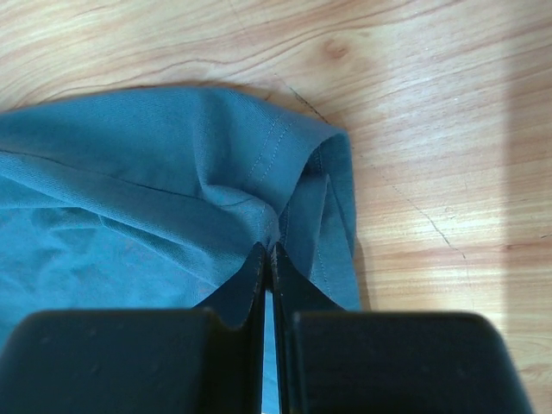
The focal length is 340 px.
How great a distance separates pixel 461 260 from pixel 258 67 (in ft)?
0.463

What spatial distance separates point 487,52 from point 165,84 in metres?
0.134

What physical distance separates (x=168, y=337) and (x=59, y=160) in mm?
184

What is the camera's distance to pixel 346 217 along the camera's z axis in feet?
0.561

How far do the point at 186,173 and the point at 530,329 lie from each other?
8.34 inches

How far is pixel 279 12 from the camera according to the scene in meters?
0.130

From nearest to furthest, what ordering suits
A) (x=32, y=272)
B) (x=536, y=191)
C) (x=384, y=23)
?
(x=384, y=23) → (x=536, y=191) → (x=32, y=272)

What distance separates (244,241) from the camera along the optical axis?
16.8 cm

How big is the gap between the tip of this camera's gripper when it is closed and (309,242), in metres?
0.023

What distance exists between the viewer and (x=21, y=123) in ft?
0.578

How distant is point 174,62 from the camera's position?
0.148 metres

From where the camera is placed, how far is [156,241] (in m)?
0.185

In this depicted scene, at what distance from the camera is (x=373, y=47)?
0.130m

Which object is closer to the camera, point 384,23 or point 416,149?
point 384,23

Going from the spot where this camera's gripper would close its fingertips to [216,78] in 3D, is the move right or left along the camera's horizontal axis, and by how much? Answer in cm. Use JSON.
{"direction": "left", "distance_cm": 2.4}

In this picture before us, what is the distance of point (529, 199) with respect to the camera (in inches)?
5.89

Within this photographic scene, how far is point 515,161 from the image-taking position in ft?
0.466

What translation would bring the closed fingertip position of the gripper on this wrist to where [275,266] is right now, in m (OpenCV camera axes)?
(0.002, 0.000, -0.038)

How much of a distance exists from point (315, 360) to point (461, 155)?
143 millimetres

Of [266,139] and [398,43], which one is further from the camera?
[266,139]

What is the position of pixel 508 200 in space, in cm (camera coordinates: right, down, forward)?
(10.8, -0.2, 15.1)

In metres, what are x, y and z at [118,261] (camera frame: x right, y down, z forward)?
(-0.103, 0.038, 0.224)

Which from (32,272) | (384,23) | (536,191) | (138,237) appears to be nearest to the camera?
(384,23)

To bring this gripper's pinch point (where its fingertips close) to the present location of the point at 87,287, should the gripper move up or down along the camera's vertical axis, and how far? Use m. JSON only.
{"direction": "down", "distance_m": 0.040}

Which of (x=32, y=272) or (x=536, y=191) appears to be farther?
(x=32, y=272)

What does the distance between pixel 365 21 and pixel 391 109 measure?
1.44 inches

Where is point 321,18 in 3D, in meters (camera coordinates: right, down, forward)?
(0.019, -0.072, 0.128)
